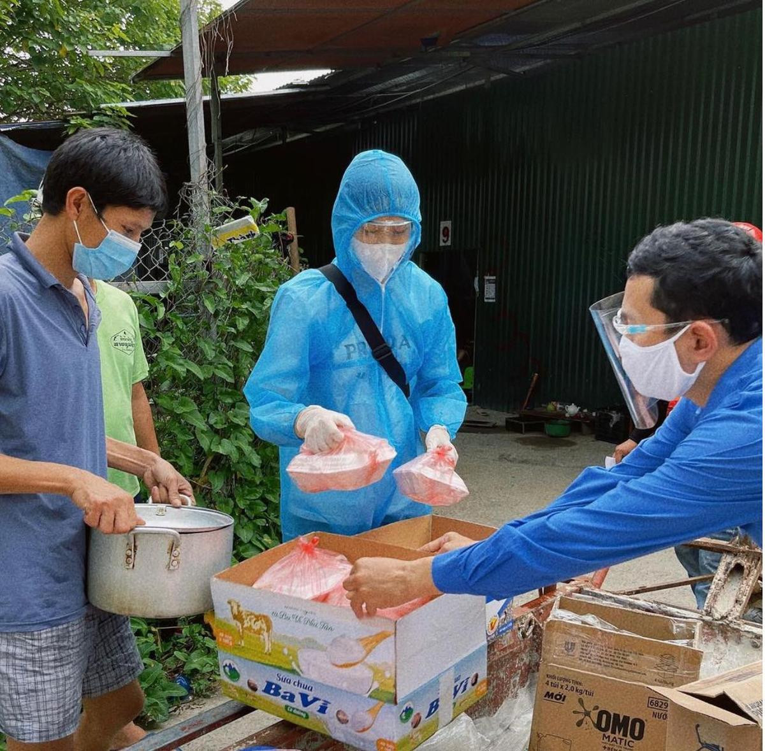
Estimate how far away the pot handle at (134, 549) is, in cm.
164.1
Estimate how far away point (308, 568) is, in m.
1.813
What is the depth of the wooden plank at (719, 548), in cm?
267.6
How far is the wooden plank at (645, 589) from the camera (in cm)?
278.7
